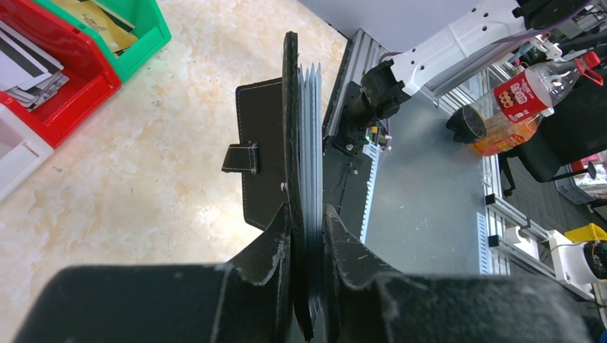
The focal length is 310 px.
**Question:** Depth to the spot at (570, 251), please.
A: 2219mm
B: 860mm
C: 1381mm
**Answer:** B

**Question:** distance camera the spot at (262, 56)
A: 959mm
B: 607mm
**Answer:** B

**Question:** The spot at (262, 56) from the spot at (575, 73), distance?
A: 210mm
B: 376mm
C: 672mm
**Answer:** C

